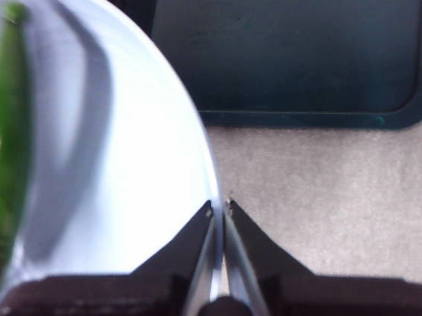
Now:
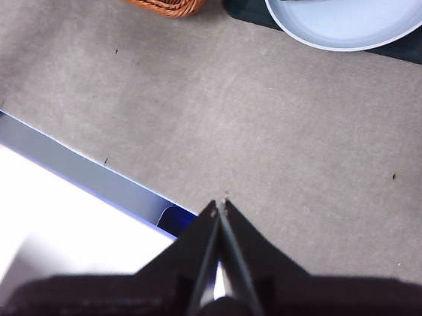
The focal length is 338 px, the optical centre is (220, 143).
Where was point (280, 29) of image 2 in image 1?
hidden
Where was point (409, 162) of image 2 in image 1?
out of view
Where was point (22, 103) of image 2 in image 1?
out of view
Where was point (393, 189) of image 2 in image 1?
out of view
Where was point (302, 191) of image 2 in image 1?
out of view
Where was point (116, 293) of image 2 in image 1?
on the gripper
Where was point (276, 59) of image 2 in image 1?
hidden
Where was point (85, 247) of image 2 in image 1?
out of view
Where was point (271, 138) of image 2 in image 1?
hidden
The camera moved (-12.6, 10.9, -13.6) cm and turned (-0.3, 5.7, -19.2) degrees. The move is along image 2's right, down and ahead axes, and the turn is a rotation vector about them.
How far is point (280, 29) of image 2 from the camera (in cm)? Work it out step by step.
Same point in image 1: hidden, so can't triangulate
Depth by eye ≈ 41.3 cm
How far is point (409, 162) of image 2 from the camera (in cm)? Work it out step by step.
Same point in image 1: out of view, so can't triangulate
Depth by eye ≈ 34.3 cm
